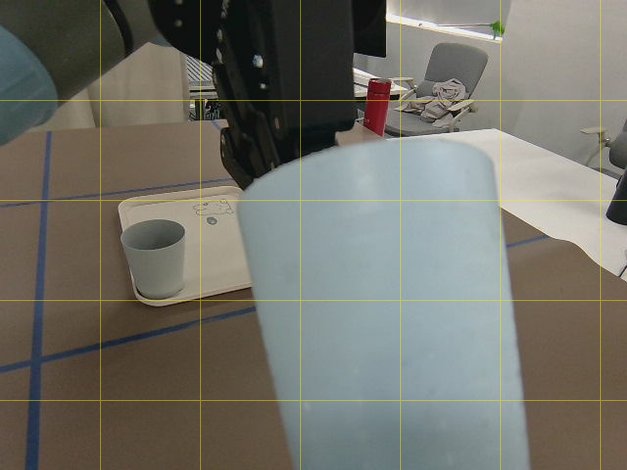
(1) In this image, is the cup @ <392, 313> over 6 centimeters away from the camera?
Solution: Yes
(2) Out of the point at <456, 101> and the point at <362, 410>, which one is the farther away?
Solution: The point at <456, 101>
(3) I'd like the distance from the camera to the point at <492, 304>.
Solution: 12.9 centimeters
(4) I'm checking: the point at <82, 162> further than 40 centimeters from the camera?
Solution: Yes
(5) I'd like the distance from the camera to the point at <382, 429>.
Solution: 12.0 centimeters
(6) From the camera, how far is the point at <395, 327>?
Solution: 11.9 centimeters
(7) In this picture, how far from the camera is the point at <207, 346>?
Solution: 52.4 centimeters
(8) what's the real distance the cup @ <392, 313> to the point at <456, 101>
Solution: 296.5 centimeters
